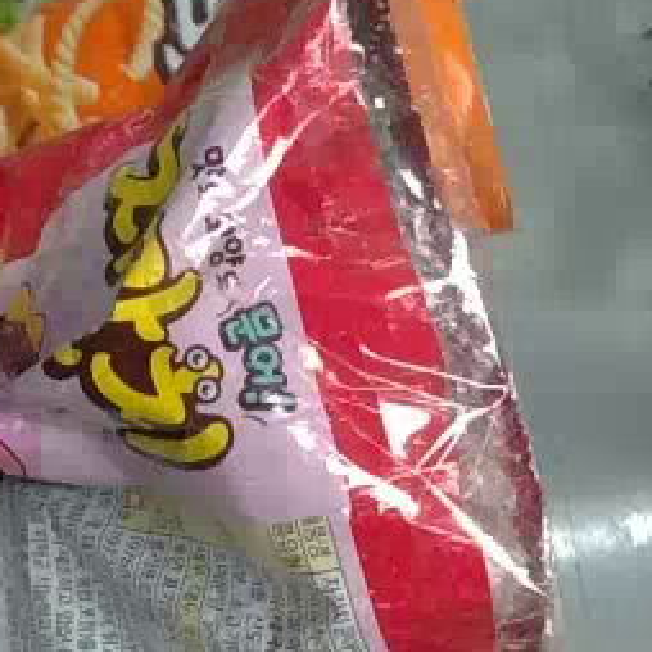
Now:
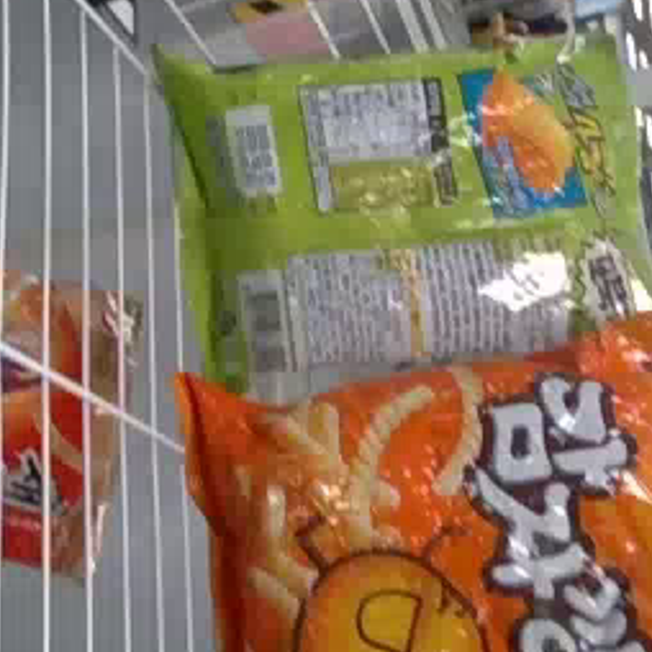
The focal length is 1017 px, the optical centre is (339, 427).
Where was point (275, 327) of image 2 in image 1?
out of view
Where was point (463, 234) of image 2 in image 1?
out of view
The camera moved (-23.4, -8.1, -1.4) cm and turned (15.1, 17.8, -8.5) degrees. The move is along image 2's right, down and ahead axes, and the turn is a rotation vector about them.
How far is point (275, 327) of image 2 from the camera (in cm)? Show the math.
In image 1: out of view, so can't triangulate
Depth by eye ≈ 44.8 cm
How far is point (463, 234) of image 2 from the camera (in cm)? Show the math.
In image 1: out of view, so can't triangulate
Depth by eye ≈ 45.7 cm
